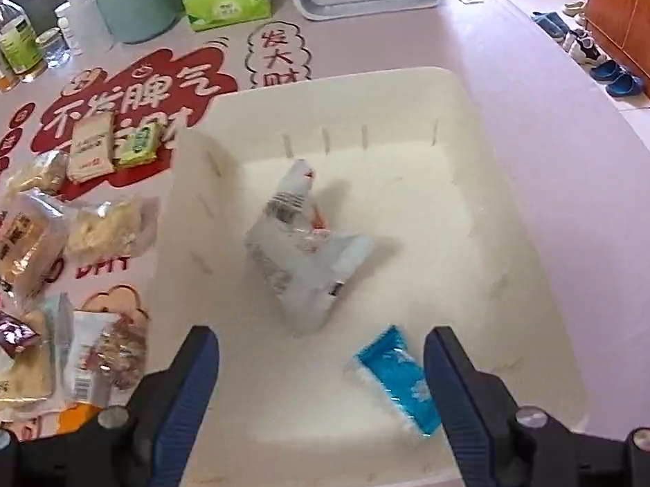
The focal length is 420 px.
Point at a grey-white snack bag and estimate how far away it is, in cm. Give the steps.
Location: (305, 252)
Opposite edges: (266, 203), (340, 291)
Size in pixels = sqrt((340 - 266)^2 + (291 - 203)^2) = 115 px
Actual size: about 8.1 cm
Distance = focal length * actual size / size in pixels = 420 * 8.1 / 115 = 29.6 cm
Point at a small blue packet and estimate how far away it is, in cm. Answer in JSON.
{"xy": [399, 380], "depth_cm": 25.8}
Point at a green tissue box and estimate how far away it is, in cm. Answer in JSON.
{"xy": [226, 0], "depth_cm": 56.9}
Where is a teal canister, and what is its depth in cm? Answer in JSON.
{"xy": [132, 0], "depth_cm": 56.0}
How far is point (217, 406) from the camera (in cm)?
27.9
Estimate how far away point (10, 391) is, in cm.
25.4
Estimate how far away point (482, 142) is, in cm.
29.2
